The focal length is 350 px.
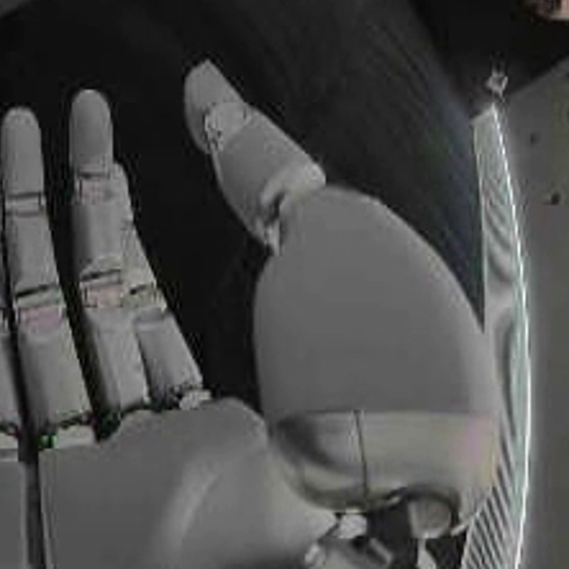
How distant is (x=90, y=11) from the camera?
22.9cm

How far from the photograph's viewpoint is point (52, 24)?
0.657ft

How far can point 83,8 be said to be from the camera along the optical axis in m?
0.223

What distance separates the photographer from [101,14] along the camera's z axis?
0.779 ft
